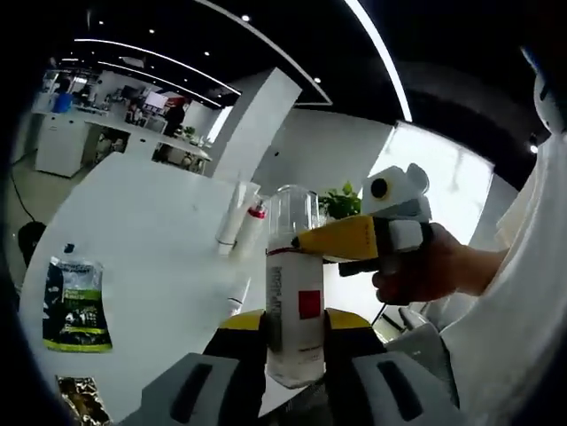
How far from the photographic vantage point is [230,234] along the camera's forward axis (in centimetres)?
41.3

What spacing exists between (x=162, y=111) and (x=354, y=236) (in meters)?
5.10

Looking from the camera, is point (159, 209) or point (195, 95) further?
point (195, 95)

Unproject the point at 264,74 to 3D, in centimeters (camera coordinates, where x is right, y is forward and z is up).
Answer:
(-45.2, 228.5, 240.1)

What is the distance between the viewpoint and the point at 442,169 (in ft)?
6.23

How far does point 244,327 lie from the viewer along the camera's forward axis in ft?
0.28

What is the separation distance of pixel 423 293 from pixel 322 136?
3.36 meters

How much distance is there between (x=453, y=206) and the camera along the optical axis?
70.05 inches

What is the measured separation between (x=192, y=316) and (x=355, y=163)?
114.29 inches

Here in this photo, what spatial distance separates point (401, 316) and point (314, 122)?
133.01 inches

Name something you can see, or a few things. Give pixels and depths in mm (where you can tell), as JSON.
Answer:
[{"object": "white table", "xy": [151, 239], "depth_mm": 318}, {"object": "white tube", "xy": [236, 213], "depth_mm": 395}, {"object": "small bottle", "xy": [237, 296], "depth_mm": 285}, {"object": "green sachet", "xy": [79, 306]}, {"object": "white bottle", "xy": [294, 315], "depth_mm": 89}, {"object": "red-capped bottle", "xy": [253, 227], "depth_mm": 432}]

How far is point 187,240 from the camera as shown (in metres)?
0.39

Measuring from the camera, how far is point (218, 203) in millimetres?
744

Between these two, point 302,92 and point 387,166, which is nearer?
point 387,166

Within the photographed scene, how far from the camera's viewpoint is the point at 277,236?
0.10 meters

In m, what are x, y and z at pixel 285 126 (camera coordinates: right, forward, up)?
(-0.143, 3.574, 2.063)

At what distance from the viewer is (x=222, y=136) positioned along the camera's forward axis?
8.522 ft

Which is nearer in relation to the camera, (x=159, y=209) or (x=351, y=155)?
(x=159, y=209)
